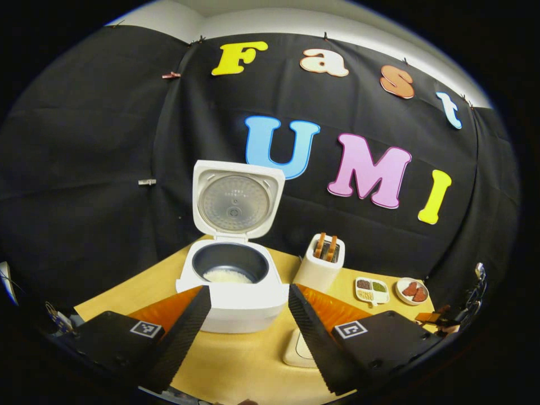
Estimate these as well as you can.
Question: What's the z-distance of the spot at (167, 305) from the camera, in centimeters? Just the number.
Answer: 9.1

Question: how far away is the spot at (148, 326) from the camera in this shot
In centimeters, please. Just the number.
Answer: 5.6

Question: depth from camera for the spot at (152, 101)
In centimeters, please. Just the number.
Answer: 65.3

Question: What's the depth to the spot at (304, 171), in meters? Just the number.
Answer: 0.745

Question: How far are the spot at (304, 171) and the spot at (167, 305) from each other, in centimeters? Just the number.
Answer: 72.7

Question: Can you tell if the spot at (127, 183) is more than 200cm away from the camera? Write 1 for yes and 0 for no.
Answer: 0

